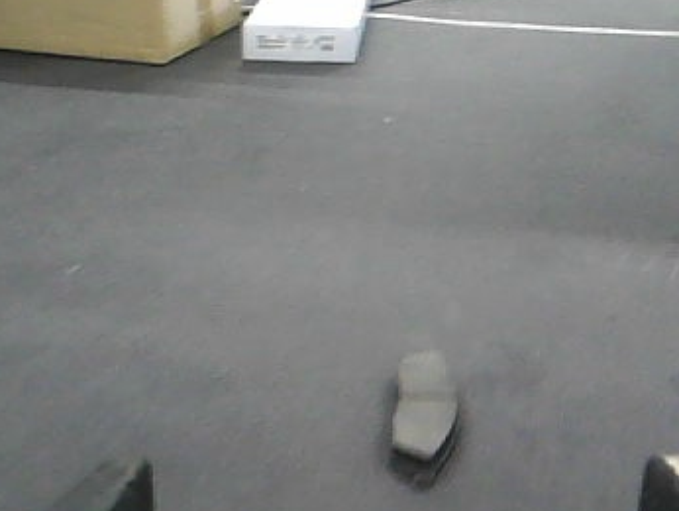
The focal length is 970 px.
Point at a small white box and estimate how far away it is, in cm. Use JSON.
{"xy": [309, 18], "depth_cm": 122.5}
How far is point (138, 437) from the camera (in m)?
0.52
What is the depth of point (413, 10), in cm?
149.4
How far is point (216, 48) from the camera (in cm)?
127.3
